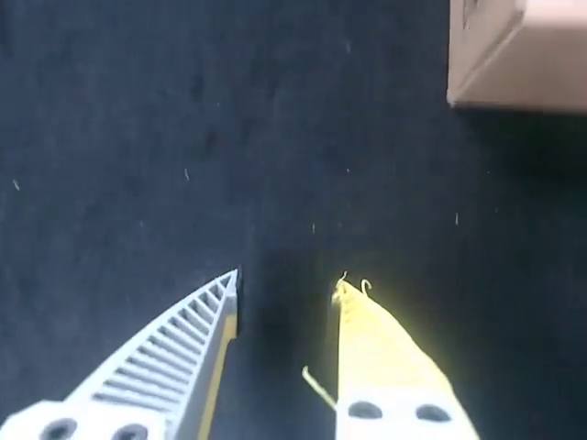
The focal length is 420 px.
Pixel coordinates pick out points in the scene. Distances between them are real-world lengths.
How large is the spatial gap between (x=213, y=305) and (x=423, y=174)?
8.6 cm

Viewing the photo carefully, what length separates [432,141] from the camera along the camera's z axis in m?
0.149

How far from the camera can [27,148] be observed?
157 mm

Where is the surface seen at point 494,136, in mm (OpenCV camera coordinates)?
(75, -28, 148)

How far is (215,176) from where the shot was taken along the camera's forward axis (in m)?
0.151

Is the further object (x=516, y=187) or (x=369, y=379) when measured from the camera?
(x=516, y=187)

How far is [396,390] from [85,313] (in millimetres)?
110

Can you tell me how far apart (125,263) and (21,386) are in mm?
53

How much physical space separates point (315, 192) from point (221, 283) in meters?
0.051

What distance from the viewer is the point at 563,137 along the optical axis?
0.481ft

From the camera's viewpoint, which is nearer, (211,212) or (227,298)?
(227,298)

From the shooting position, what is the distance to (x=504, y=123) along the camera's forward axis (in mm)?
149

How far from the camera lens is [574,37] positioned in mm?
100

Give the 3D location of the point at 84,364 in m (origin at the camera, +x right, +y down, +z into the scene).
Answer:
(-0.067, 0.051, 0.142)

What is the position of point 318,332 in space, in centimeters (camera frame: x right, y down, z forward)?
(1.2, 4.0, 14.0)

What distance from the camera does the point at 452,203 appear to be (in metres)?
0.145

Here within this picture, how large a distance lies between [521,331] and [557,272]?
0.076ft

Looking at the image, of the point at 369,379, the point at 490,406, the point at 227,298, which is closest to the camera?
the point at 369,379

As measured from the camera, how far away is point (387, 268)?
5.61 inches

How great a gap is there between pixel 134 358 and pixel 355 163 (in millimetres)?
97

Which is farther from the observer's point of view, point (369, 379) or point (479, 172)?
point (479, 172)

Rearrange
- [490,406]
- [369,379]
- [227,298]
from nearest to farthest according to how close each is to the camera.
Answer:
[369,379]
[227,298]
[490,406]

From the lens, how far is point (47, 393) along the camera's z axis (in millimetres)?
141
